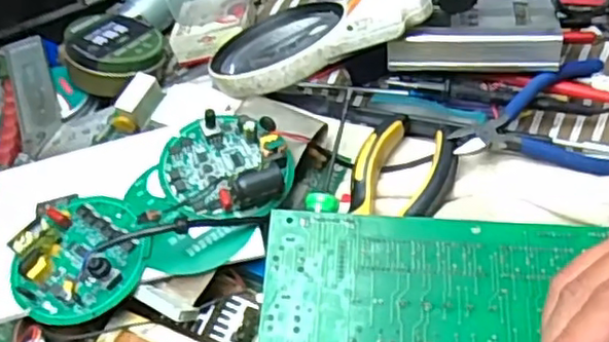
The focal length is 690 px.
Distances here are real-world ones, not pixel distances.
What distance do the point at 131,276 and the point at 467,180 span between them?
192mm

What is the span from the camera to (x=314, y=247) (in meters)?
0.346

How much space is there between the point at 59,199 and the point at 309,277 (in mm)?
149

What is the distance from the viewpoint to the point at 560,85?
0.424 m

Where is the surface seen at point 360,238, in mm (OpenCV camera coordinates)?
(28, 34, 348)

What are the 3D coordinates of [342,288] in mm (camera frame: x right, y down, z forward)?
(18, 57, 336)

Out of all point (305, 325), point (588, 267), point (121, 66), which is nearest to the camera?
point (588, 267)

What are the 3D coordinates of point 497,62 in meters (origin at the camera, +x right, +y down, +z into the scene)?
(0.118, -0.066, 0.417)

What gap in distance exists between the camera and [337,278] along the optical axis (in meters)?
0.338

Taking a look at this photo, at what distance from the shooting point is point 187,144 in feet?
1.266

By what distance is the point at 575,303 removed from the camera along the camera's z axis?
27.7 cm

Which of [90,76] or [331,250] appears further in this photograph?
[90,76]

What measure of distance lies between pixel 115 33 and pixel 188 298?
0.225m

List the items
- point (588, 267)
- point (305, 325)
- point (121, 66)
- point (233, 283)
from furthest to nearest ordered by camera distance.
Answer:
point (121, 66), point (233, 283), point (305, 325), point (588, 267)

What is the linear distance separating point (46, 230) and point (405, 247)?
18.0 centimetres

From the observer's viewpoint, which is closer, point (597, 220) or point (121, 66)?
point (597, 220)

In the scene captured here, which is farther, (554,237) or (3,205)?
(3,205)

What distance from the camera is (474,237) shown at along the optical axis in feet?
1.139

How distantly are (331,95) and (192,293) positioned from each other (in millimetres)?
183

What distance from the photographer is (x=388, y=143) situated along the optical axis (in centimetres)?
40.9

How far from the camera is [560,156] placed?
0.382m

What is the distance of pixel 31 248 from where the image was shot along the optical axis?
0.348 m
